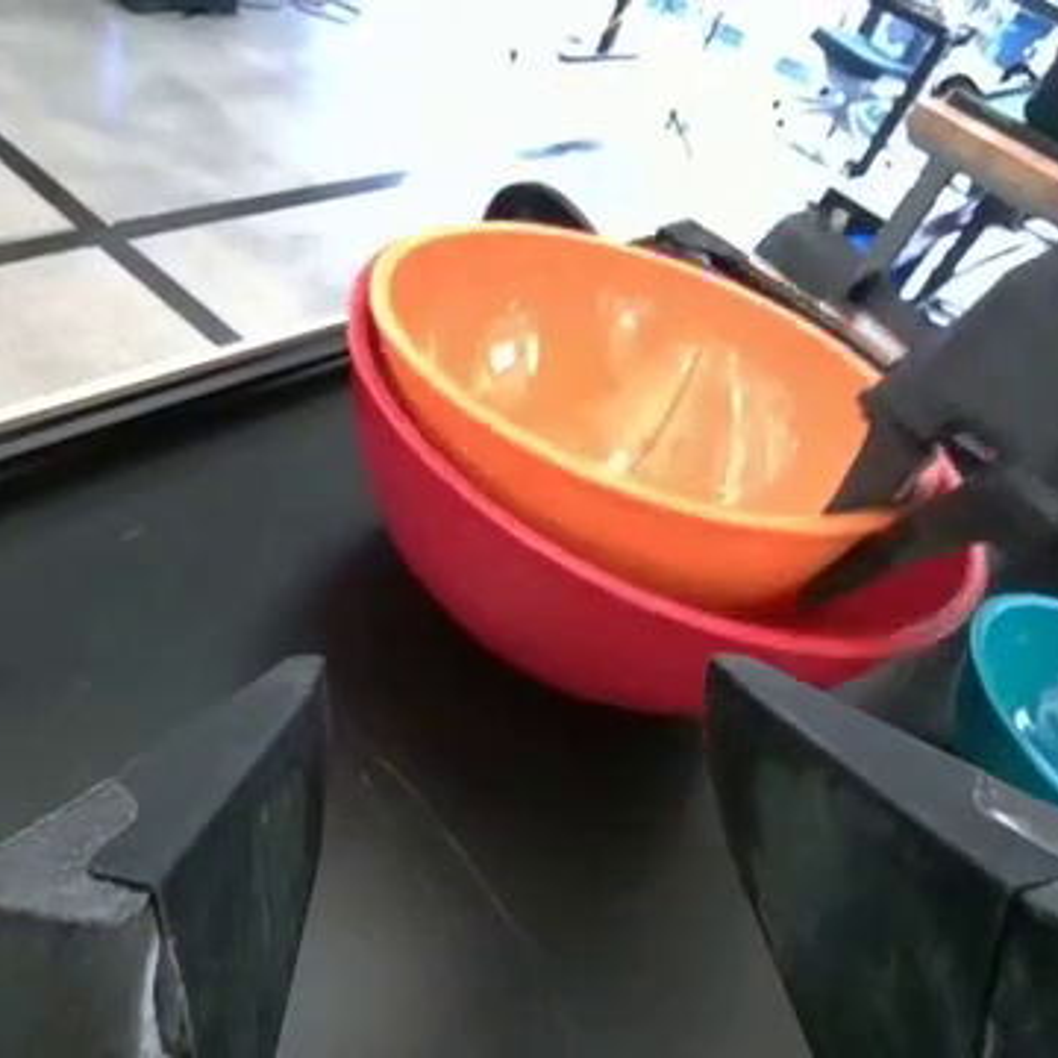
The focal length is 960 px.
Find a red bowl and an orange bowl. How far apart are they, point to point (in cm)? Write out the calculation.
Red bowl: at (592, 633), depth ≈ 30.0 cm
Orange bowl: at (639, 401), depth ≈ 44.4 cm
Gap across the image ≈ 10.5 cm
Depth gap = 44.4 - 30.0 = 14.4 cm
Total distance = √(gap across the image² + depth gap²) = √(10.5² + 14.4²) = 17.8 cm
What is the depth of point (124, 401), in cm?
42.1
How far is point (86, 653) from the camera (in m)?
0.34
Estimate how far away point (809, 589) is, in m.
0.33
